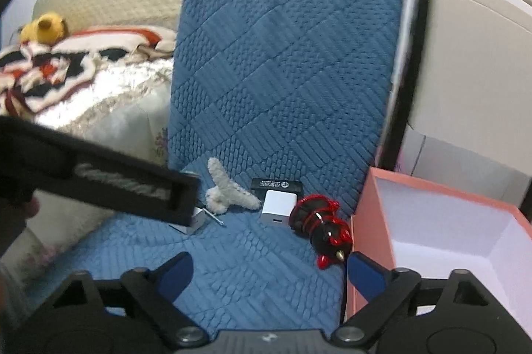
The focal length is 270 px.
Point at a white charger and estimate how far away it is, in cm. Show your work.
Pixel: (277, 207)
Edge pixels: (275, 225), (282, 191)
Apparent span = sqrt((282 - 275)^2 + (225 - 191)^2) = 35 px
Real span ≈ 5.8 cm
Distance from the camera = focal length * real span / apparent span = 270 * 5.8 / 35 = 44.7 cm
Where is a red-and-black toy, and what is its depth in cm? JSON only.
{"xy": [314, 220], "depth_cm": 36.1}
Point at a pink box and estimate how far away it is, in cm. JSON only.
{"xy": [431, 229], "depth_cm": 37.6}
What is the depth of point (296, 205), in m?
0.38
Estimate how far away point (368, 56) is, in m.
0.34
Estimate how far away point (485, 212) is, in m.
0.35
